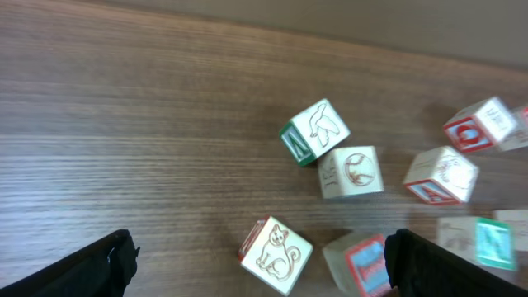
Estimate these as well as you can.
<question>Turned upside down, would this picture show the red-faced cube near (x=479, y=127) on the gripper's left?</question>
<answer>yes</answer>
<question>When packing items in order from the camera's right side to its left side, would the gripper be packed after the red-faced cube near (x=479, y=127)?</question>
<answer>yes</answer>
